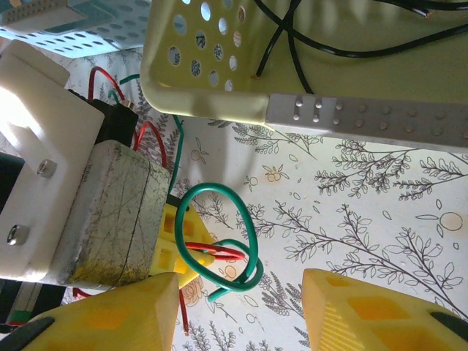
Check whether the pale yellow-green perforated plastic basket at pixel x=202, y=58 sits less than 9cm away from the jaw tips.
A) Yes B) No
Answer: B)
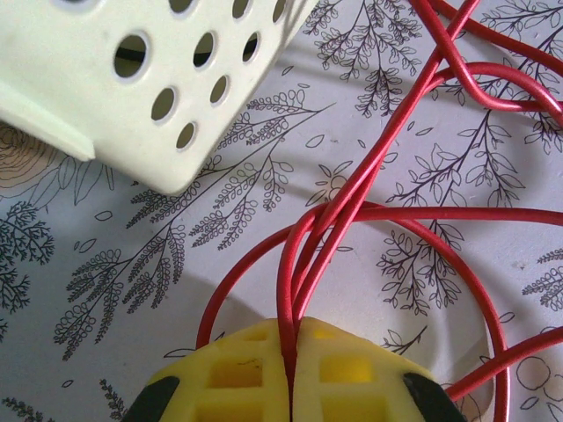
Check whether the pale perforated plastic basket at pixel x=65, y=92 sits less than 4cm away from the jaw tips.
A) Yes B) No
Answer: B)
